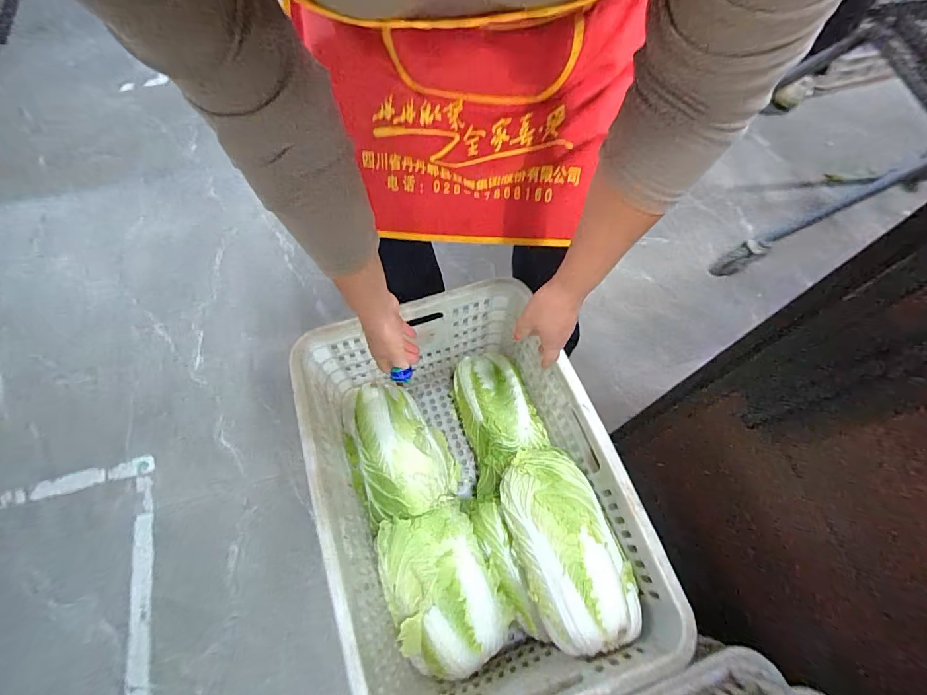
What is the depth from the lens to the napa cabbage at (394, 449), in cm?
86.6
